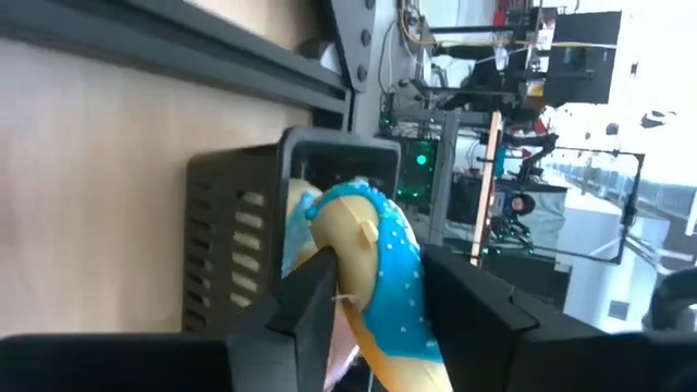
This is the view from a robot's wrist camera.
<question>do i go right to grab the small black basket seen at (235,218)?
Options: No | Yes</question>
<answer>No</answer>
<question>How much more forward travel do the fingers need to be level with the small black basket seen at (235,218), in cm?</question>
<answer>1.2 cm</answer>
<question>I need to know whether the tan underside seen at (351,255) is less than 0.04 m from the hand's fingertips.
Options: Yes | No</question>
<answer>Yes</answer>
